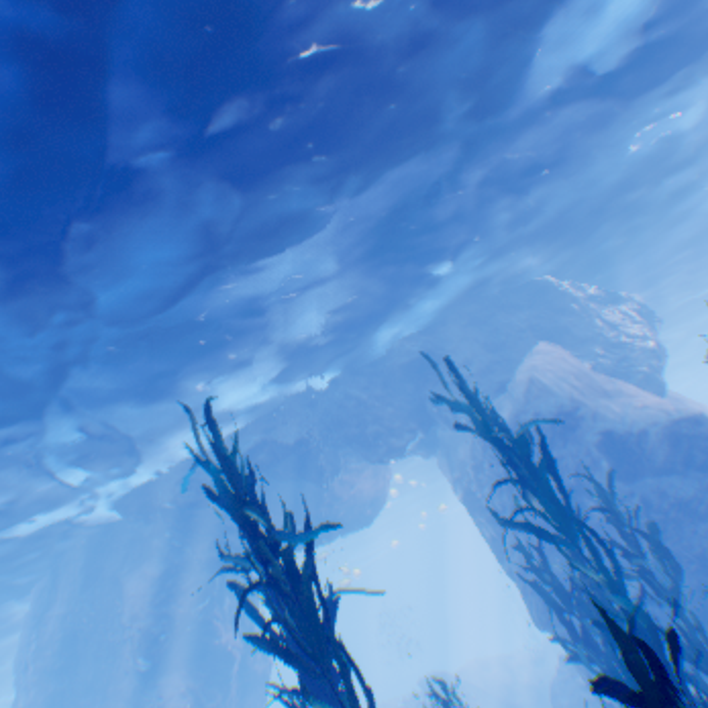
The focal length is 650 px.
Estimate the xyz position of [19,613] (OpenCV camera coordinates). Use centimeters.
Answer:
(-1429, 1082, 2781)

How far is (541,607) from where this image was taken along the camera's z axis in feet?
54.0

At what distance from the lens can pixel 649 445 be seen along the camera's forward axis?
14.0 meters

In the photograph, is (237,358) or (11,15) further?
(237,358)

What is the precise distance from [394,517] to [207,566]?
34519mm

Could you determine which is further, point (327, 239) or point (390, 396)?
point (390, 396)

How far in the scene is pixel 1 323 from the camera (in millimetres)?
10197

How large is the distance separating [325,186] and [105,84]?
15.0ft

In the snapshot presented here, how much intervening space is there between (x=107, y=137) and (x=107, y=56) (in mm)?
1247

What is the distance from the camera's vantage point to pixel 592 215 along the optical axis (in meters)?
17.7

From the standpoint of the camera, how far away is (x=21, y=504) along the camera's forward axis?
17.4 meters

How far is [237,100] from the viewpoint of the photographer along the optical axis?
27.4ft

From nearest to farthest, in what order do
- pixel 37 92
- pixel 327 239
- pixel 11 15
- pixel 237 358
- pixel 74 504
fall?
pixel 11 15 < pixel 37 92 < pixel 327 239 < pixel 237 358 < pixel 74 504

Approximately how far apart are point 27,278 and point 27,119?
317cm

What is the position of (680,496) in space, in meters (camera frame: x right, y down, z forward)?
(6.22, 2.63, 13.88)

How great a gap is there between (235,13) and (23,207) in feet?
12.6

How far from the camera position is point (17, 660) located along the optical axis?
24.4m

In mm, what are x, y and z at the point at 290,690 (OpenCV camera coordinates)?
(-656, 3182, 6703)

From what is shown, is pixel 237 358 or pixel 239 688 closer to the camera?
pixel 237 358

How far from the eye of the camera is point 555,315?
19.4 meters

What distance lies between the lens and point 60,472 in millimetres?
16679

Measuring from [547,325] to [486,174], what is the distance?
7.28m

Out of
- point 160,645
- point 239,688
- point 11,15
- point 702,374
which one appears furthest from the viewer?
point 702,374
